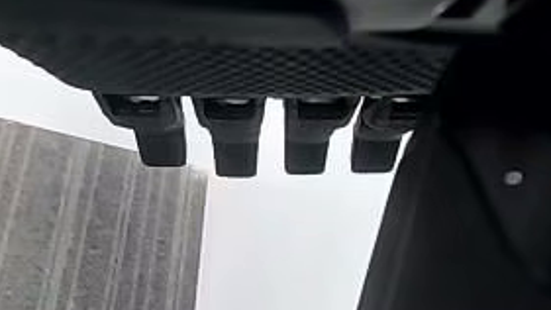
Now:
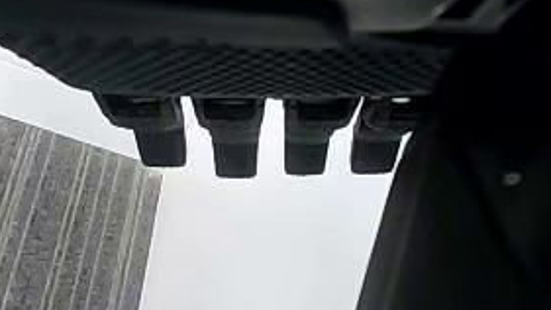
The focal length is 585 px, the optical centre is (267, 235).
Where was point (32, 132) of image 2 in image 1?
[80, 144]
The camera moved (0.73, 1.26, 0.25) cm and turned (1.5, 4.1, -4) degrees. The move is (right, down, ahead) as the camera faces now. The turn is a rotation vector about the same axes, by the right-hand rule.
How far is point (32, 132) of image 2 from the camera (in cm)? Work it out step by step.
Same point in image 1: (80, 144)
Lens distortion: small
Without the rotation = (80, 144) rotated by (-1.5, -4.1, 4) degrees = (40, 143)
Shift in y = 143 - 132 = 11 px
Pixels from centre = 143 - 235 = -92 px
Depth = (focal length × move down - pixels from centre × move ahead) / shift = (585 × 1.26 - (-92) × 0.25) / 11 = (737.1 - (-23)) / 11 = 760.1 / 11 = 69.1 cm
